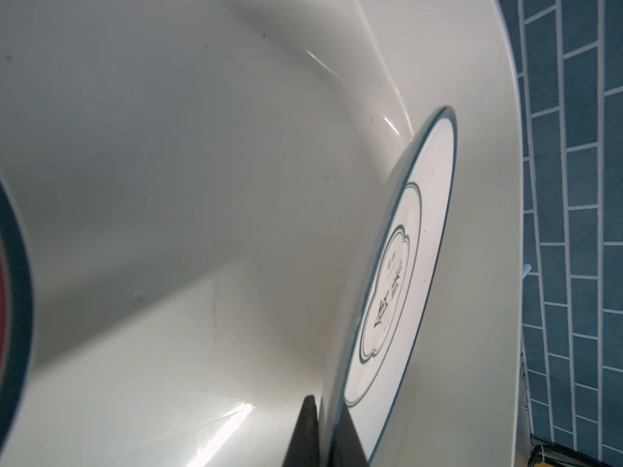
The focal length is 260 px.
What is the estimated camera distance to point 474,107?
0.20m

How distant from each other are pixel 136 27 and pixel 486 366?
0.28 m

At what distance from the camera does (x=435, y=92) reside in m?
0.20

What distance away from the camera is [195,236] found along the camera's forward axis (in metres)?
0.12

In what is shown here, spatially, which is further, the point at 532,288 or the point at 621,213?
the point at 532,288

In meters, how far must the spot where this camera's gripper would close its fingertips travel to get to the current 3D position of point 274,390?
0.07

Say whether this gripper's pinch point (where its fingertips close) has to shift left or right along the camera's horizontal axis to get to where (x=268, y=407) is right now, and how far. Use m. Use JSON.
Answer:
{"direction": "left", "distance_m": 0.027}

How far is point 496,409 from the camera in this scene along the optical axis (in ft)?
0.60

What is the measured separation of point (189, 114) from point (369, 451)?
0.18 m

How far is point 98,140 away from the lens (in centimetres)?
10.2

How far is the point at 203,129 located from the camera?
12.6 cm

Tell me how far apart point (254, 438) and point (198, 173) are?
0.433ft

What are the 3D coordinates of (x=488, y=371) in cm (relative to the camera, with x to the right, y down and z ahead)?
(13.7, 10.0, 19.1)

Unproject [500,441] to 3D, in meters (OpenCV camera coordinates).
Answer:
(0.139, 0.141, 0.175)

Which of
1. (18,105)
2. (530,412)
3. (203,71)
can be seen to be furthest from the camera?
(530,412)

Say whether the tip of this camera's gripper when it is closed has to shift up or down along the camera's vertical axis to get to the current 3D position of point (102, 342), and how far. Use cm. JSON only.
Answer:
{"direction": "up", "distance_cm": 2.0}

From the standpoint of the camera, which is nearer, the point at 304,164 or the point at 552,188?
the point at 304,164

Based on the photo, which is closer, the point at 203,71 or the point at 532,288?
the point at 203,71

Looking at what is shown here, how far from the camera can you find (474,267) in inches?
8.13

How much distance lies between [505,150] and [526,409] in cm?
73.8

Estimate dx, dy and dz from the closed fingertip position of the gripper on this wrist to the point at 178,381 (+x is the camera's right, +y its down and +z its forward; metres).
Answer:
(-0.062, 0.003, 0.025)

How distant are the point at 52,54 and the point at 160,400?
0.12 meters

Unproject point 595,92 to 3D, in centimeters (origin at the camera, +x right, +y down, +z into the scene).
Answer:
(41.0, -19.0, 38.0)

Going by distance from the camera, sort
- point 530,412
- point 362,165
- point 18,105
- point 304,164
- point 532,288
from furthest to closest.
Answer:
point 530,412, point 532,288, point 362,165, point 304,164, point 18,105

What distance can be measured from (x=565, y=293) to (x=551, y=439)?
16.44 inches

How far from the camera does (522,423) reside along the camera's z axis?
58.0 cm

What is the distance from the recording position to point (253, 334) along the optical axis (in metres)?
0.14
